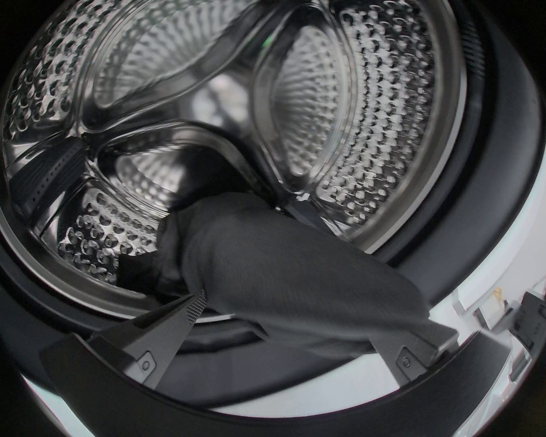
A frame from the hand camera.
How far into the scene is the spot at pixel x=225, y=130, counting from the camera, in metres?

The camera sees the spot at pixel x=225, y=130 at a depth of 0.187m.

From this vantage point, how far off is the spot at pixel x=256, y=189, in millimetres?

The camera sees the spot at pixel x=256, y=189 at a depth of 275mm.

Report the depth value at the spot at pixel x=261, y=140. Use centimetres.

Relative to the camera, the spot at pixel x=261, y=140 sits at a depth of 21.7cm.

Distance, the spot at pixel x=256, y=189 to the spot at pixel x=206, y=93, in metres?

A string stretched from the spot at pixel x=256, y=189 to the spot at pixel x=206, y=93 would measure 0.177m.

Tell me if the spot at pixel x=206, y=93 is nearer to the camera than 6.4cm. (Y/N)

N

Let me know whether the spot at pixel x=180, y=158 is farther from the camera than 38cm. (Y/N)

N

